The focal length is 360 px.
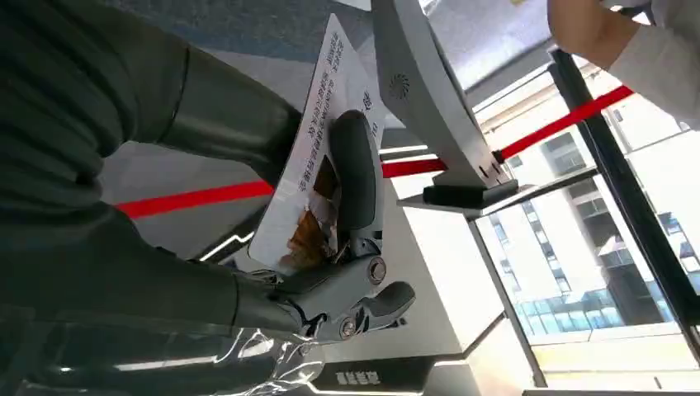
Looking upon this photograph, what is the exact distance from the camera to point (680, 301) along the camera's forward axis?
265.1cm

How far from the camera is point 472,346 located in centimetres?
302.7

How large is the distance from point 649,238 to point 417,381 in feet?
7.42

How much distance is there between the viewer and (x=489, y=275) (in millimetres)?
3750

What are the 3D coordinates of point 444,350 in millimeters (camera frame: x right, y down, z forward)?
(800, 1280, 3039)

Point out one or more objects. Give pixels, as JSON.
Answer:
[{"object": "card", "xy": [319, 144]}]

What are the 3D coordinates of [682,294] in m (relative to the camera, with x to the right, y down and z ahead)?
(2.472, 0.698, 2.639)

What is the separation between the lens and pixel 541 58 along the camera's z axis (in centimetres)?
310.5

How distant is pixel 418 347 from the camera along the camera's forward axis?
3.24 meters

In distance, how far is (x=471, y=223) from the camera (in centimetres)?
391.4

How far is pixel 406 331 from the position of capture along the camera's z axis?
332.1cm

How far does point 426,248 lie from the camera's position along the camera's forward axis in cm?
320.6
